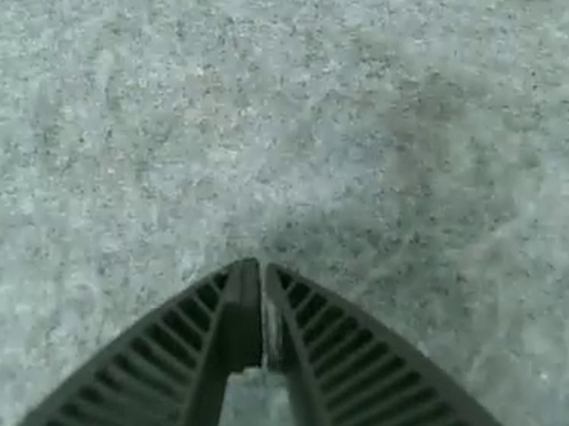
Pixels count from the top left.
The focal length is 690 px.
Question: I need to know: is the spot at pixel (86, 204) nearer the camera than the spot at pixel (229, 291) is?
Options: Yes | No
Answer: No

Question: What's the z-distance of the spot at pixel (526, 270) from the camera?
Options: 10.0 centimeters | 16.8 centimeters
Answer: 16.8 centimeters

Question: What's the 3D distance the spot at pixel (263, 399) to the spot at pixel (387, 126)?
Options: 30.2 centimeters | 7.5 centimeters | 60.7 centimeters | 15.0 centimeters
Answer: 7.5 centimeters

